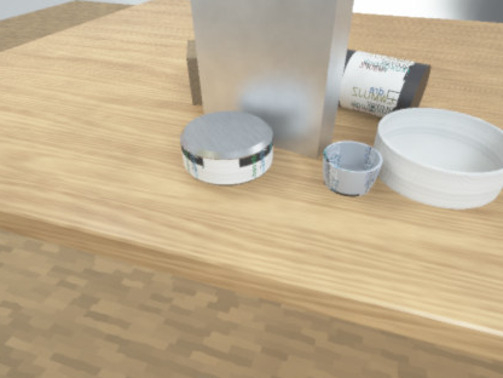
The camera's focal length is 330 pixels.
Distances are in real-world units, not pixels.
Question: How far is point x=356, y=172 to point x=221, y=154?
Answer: 0.111 m.

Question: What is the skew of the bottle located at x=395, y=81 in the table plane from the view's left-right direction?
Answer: 36°.

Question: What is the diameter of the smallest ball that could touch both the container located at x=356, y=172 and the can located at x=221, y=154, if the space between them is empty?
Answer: 0.048 m.

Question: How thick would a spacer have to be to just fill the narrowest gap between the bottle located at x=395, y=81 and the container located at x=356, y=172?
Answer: 0.094 m.

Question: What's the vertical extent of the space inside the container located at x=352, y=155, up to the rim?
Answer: 0.022 m.

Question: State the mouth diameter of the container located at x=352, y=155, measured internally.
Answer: 0.046 m.

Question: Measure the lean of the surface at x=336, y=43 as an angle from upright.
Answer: 1°.

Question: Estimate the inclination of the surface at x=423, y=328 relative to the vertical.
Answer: 0°.

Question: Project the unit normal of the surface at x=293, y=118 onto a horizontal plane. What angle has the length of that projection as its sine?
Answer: 90°.

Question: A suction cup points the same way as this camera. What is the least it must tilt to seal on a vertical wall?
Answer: 38°.

